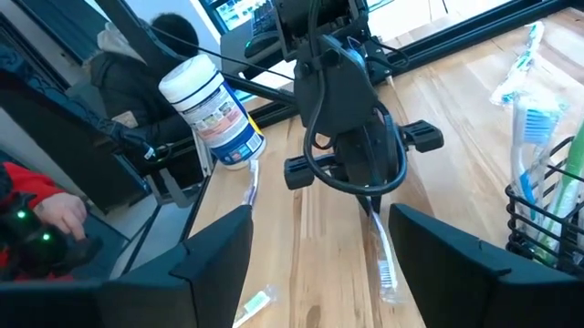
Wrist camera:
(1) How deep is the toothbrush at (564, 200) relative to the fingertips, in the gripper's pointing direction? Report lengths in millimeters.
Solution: 97 millimeters.
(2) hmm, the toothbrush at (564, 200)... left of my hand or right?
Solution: Right.
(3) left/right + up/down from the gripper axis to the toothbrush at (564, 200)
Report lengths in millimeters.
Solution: Right by 186 millimeters, down by 46 millimeters.
